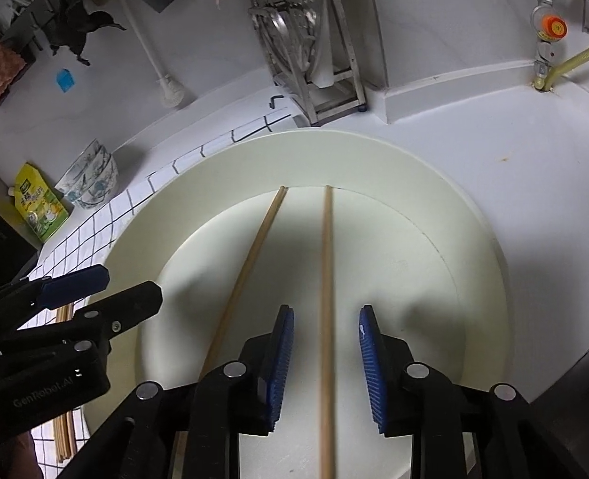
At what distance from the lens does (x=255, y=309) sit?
0.673 feet

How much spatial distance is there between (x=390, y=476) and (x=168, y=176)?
41.1 cm

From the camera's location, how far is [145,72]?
41.2cm

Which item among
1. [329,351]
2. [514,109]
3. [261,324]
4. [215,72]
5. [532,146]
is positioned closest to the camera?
[329,351]

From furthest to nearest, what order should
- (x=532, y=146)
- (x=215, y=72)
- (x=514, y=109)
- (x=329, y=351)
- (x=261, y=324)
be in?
1. (x=215, y=72)
2. (x=514, y=109)
3. (x=532, y=146)
4. (x=261, y=324)
5. (x=329, y=351)

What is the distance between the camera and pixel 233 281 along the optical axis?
226mm

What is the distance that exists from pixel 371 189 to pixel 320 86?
0.15 meters

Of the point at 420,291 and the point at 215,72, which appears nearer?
the point at 420,291

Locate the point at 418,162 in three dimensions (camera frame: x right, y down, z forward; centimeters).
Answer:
(7.7, -4.9, 16.5)

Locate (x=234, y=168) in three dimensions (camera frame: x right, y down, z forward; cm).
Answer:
(-5.5, -6.3, 25.2)

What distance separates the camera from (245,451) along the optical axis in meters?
0.15

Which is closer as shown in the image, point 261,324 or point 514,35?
point 261,324

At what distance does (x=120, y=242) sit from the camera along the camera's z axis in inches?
8.77

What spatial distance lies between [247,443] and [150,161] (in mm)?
495

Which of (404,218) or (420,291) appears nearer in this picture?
(420,291)

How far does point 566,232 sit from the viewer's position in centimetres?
17.1

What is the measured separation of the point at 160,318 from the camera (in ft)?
0.75

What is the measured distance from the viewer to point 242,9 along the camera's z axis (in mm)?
383

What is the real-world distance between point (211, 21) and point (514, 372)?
0.61m

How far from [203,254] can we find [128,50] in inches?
16.74

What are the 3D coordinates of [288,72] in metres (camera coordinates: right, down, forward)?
(-0.013, -0.237, 0.363)

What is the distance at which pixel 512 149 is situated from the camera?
24.2 centimetres

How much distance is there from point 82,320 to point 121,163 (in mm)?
533
